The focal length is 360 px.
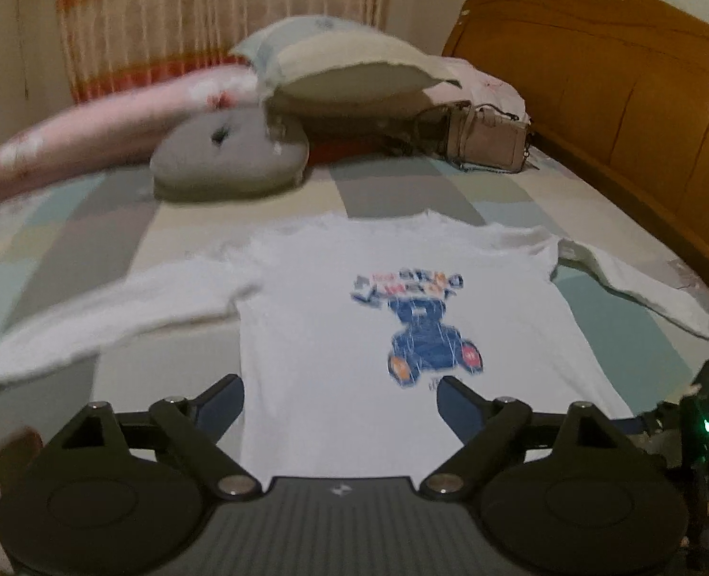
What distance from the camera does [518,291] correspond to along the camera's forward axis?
0.435 m

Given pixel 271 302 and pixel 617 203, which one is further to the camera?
pixel 617 203

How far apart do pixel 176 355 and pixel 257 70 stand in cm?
69.4

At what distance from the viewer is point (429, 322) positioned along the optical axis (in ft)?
1.288

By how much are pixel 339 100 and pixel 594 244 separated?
0.618 metres

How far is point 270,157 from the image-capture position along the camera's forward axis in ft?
1.999

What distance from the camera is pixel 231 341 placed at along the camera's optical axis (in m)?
0.365

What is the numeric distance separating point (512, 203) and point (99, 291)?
72.9 centimetres

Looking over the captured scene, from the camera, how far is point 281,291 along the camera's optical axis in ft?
1.386

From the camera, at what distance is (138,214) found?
567 mm

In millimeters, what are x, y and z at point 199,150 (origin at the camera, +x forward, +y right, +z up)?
(593, -292, 265)

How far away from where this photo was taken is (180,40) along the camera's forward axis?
5.456ft

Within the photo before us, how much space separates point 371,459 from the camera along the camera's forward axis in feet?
0.894

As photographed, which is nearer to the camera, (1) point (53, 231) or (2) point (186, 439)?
(2) point (186, 439)

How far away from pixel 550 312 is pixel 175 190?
640 millimetres

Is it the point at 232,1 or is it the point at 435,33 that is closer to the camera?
the point at 232,1

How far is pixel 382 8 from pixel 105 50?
74.49 inches

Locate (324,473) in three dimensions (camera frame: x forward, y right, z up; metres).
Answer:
(0.261, -0.024, -0.152)

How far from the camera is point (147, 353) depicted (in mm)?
340

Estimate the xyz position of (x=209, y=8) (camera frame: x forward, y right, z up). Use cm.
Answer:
(158.0, -89.6, 179.3)

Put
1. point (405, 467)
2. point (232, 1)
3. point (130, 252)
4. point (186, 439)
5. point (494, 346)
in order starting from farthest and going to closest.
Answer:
point (232, 1) > point (130, 252) > point (494, 346) > point (405, 467) > point (186, 439)

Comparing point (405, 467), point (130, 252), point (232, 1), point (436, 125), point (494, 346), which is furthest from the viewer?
point (232, 1)

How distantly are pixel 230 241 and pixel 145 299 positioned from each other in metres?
0.150
